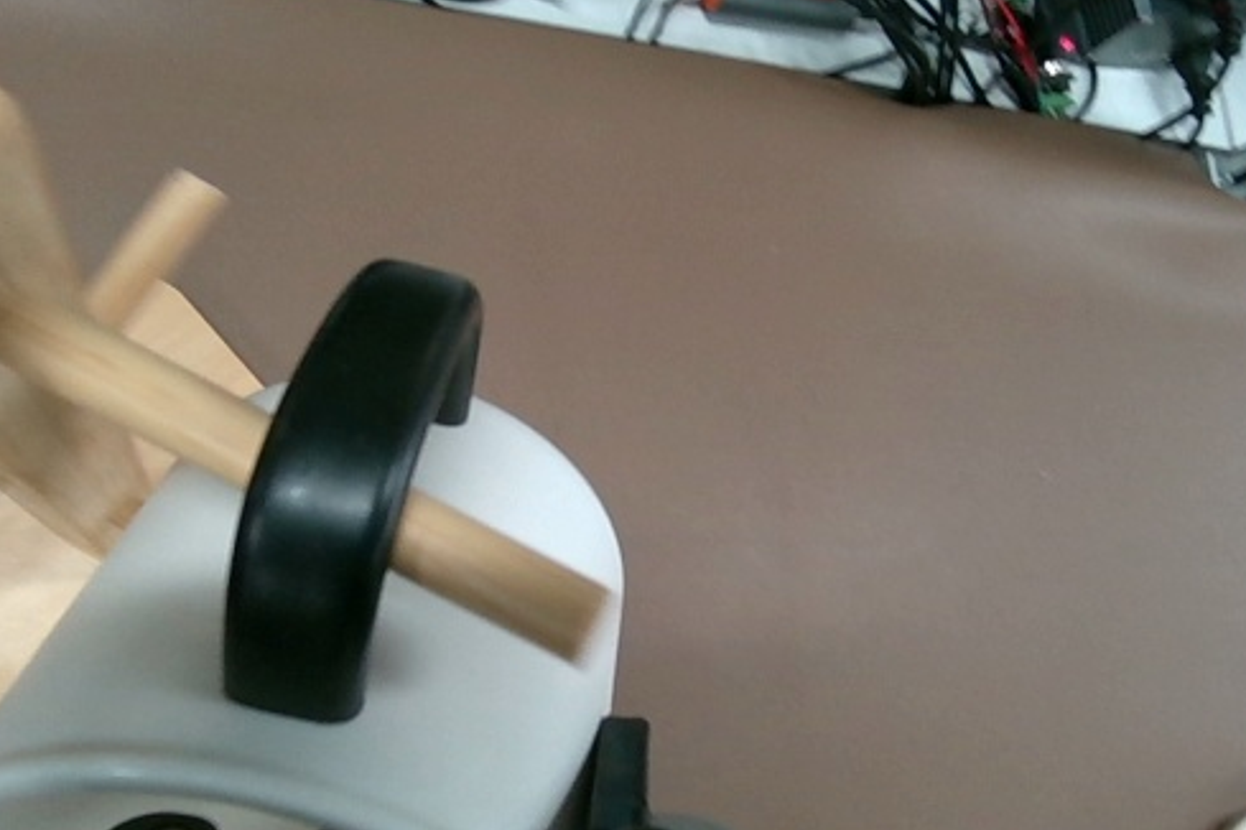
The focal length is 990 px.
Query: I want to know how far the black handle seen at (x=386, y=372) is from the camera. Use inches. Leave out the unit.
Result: 4.4
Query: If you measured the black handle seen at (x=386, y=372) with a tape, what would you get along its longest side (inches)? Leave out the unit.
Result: 2.2
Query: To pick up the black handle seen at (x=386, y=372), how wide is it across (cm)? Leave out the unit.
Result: 1.5
